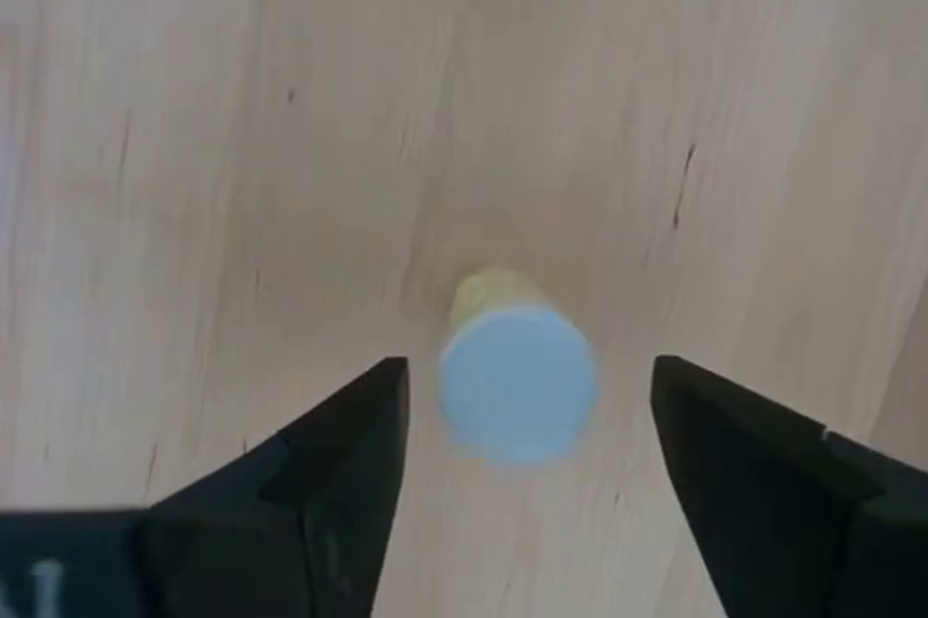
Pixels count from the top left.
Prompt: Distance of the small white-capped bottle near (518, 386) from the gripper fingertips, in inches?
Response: approx 0.7in

